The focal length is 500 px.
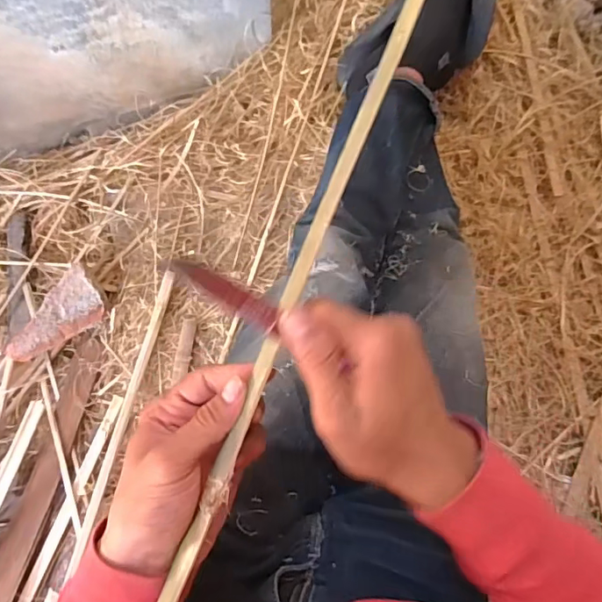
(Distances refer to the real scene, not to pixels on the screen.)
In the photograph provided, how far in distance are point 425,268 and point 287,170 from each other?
1.235 feet

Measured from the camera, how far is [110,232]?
2.908 feet

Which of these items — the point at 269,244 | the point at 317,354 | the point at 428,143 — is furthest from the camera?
the point at 269,244

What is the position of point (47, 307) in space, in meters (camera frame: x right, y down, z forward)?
(-0.421, 0.016, 0.808)

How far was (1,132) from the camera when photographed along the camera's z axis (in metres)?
0.902

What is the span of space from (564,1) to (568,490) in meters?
0.871

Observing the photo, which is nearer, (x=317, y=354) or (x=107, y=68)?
(x=317, y=354)

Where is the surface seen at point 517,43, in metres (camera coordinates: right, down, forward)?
(0.383, -0.451, 0.952)

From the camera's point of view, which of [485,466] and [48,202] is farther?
[48,202]

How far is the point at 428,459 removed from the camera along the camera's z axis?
279mm

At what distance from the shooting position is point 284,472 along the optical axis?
0.477 metres

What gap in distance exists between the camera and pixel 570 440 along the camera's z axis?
0.784m

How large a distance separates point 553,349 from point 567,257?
0.158 metres

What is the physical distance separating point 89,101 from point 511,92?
75.7cm

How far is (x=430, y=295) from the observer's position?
61.7 centimetres

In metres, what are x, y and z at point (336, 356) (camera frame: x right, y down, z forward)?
(0.019, 0.032, 0.271)

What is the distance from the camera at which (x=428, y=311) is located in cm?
60.7

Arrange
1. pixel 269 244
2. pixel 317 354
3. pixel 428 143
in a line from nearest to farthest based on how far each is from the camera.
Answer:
pixel 317 354
pixel 428 143
pixel 269 244

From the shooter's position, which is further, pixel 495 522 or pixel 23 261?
pixel 23 261

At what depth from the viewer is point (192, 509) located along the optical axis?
10.96 inches

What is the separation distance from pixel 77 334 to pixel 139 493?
2.147 ft

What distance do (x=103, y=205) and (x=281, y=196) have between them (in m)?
0.316

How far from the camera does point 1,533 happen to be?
74.8 cm
